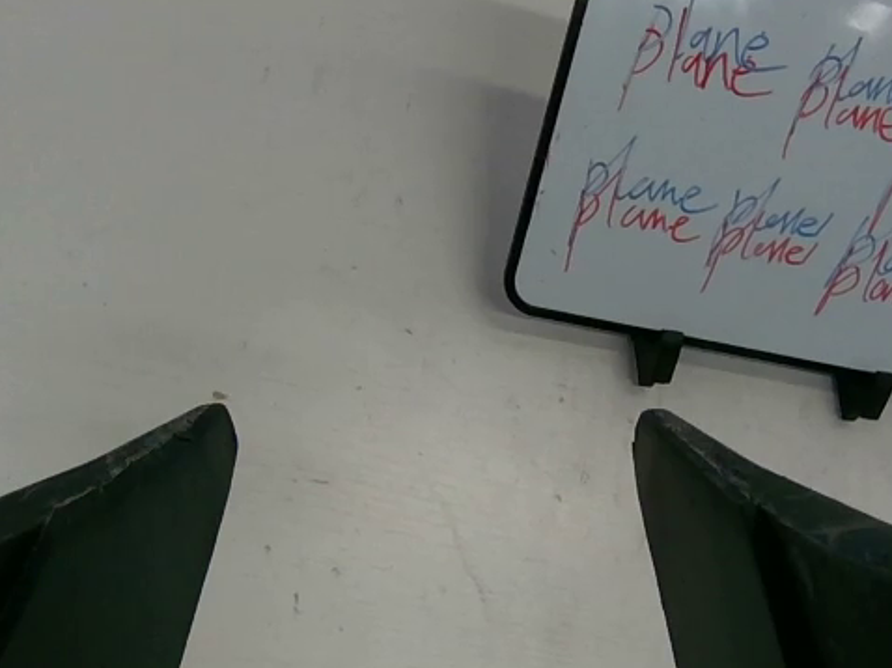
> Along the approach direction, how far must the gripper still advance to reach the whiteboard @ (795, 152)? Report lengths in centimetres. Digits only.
24.9
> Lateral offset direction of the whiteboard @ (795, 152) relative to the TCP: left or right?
right
